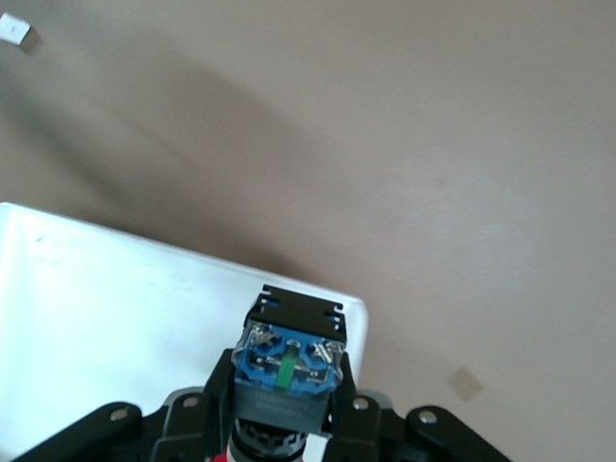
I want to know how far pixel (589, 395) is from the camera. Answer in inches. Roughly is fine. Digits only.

14

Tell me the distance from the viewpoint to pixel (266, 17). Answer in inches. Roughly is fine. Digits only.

15

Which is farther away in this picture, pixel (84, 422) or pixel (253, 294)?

pixel (253, 294)

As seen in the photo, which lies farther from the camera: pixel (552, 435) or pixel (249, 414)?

pixel (552, 435)

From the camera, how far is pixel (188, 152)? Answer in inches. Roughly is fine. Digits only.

16

